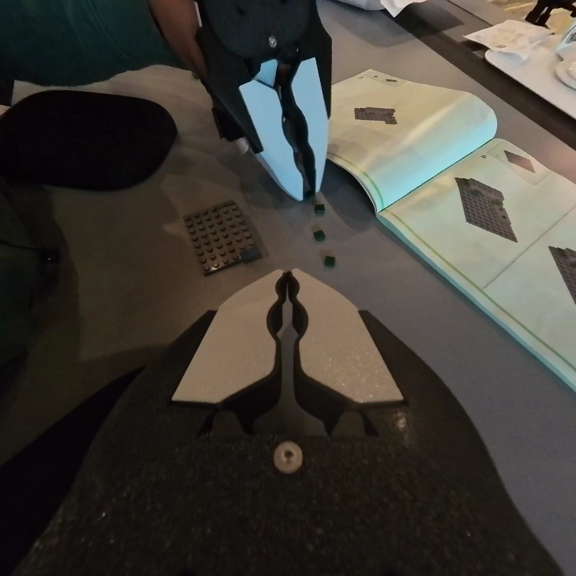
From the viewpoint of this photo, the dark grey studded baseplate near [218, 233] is 20.9 cm away.
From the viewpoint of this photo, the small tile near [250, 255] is 19.5 cm away.
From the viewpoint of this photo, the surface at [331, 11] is 41.3 cm away.
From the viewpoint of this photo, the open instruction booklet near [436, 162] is 22.9 cm away.
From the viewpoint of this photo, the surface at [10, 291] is 16.4 cm away.
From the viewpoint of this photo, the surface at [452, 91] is 26.3 cm away.
